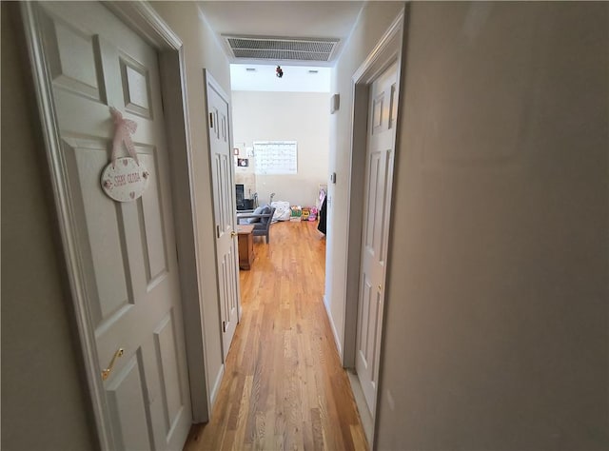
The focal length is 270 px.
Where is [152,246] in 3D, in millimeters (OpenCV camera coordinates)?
(-629, 89, 1124)

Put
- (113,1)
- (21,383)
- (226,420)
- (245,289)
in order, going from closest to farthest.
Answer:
(21,383) → (113,1) → (226,420) → (245,289)

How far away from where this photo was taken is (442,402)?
31.2 inches

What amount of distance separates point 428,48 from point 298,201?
6.45m

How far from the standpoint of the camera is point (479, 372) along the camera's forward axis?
0.64 m

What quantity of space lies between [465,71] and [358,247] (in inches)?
51.2

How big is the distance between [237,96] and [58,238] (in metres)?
6.73

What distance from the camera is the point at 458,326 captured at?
2.35 ft

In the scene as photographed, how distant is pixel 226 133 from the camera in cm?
218

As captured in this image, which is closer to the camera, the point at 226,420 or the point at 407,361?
the point at 407,361

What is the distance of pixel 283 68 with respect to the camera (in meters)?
4.79

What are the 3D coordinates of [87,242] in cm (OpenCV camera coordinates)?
(-61, 5, 76)

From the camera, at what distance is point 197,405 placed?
1598 millimetres

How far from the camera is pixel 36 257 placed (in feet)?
1.87

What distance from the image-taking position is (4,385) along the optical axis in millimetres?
495

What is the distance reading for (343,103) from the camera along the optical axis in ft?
6.81

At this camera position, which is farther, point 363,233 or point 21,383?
point 363,233

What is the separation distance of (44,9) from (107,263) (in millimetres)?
650

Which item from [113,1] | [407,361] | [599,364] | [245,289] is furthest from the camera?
[245,289]

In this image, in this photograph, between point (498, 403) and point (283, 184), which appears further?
point (283, 184)

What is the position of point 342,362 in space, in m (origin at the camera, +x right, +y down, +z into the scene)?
(0.29, 1.06, 2.08)

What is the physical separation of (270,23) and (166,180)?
1186 millimetres

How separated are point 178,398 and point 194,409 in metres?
0.24
